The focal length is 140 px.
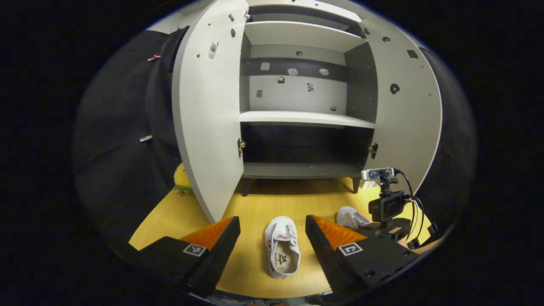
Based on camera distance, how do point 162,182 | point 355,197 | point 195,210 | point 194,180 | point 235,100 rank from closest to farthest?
1. point 194,180
2. point 235,100
3. point 195,210
4. point 355,197
5. point 162,182

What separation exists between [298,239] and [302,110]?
609 mm

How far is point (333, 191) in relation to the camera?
20.26 inches

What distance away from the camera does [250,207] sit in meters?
0.448

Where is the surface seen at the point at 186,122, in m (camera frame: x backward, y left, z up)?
(-0.148, 0.111, 0.047)

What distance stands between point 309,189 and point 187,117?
0.521 m

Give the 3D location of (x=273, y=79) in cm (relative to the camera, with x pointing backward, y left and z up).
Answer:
(-56.3, -0.7, 40.7)

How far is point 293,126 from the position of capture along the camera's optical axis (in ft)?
2.096

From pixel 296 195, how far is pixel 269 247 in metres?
0.280

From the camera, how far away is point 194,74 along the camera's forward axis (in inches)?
5.33

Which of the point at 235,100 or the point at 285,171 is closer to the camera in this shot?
the point at 235,100

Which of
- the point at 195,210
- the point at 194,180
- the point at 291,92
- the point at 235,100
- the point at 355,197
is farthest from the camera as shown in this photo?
the point at 291,92

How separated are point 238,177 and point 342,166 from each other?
388mm

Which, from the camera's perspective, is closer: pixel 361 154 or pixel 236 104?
pixel 236 104

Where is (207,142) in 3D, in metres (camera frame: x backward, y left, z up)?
(-0.209, 0.108, 0.022)

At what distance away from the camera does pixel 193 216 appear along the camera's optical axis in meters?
0.371

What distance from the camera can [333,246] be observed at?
0.073m

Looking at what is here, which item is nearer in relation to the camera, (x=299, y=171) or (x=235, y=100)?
(x=235, y=100)

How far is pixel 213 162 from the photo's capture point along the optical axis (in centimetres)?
23.5

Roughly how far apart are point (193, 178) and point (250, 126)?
523 millimetres

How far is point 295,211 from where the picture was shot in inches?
16.72

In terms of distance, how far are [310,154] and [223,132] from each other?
414 millimetres

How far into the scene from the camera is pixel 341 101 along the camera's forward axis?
0.576m
